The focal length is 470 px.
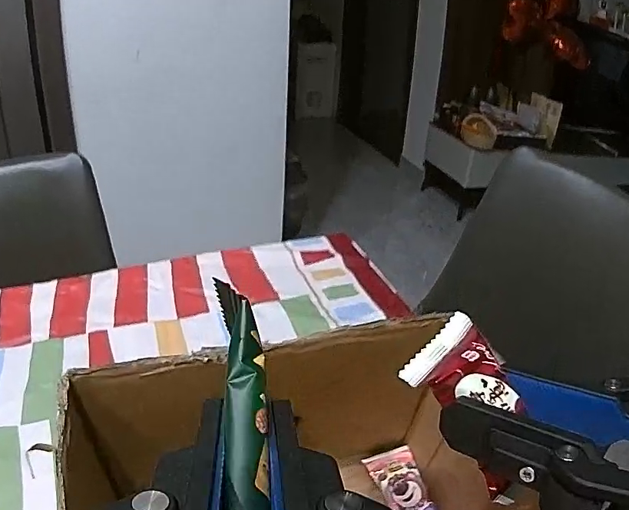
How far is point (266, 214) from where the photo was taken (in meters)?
1.480

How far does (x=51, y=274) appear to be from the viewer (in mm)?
582

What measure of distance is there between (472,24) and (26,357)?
2.457 metres

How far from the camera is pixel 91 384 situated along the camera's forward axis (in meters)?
0.213

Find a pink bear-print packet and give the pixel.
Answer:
(405, 481)

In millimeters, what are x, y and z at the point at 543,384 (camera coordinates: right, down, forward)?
(78, 41, 141)

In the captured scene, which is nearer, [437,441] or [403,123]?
[437,441]

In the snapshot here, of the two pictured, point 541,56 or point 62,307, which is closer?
point 62,307

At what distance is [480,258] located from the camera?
758mm

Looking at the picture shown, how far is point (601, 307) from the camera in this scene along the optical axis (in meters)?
0.593

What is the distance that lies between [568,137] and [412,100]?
0.960 metres

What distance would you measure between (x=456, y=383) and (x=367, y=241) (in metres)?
1.925

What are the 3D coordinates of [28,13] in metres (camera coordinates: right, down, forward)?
(-0.705, -0.652, 0.943)

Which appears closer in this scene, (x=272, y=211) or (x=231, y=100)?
(x=231, y=100)

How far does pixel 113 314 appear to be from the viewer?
0.470m

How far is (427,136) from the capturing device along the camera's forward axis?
2.435 m

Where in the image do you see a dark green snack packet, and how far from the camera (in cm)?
[246, 462], 9.6 cm

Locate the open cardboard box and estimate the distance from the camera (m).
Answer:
(128, 431), 0.241 m

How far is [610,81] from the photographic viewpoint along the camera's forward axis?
2.515 meters

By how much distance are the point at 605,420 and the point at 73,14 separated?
123.8 centimetres
